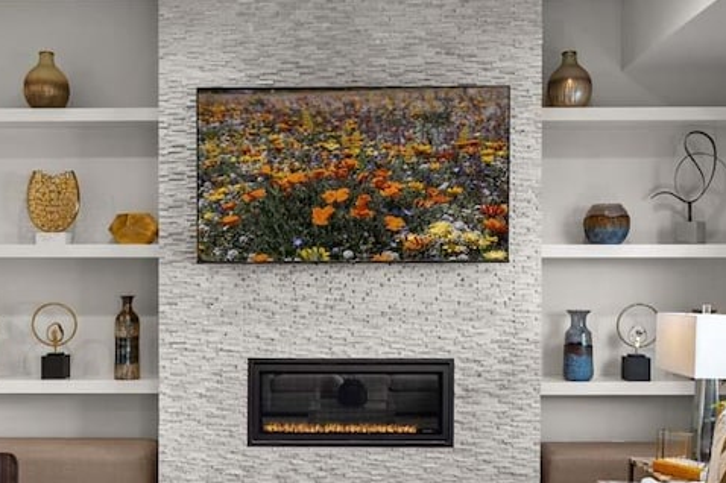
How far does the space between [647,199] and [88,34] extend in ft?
10.6

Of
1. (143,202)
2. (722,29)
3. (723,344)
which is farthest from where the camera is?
(143,202)

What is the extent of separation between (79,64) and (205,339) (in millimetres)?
1750

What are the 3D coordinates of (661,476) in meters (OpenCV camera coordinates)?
(1.12, 0.88, 3.73)

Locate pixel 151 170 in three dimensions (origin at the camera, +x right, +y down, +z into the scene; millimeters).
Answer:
(-1171, -390, 5539)

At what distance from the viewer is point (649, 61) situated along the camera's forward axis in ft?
17.6

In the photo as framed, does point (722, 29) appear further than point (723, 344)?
Yes

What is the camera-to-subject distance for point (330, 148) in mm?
4985

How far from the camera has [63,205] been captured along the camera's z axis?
17.7 feet

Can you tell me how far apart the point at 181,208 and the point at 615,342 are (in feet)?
8.11

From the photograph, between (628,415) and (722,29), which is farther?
(628,415)

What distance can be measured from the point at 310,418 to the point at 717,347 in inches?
82.8

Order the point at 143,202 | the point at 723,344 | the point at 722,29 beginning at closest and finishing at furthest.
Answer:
the point at 723,344
the point at 722,29
the point at 143,202

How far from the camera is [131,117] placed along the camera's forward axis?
5.20 metres

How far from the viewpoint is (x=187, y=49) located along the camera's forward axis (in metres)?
5.08

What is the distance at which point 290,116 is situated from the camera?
499 centimetres

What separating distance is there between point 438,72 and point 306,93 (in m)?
0.67

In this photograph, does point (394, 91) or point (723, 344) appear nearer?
point (723, 344)

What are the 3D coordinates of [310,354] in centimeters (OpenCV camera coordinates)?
(-26, 57, 503)

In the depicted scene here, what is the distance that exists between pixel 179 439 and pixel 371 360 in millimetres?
1046

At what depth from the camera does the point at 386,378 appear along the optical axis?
5083 mm

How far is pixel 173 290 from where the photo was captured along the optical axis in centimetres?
506

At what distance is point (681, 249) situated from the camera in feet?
17.2
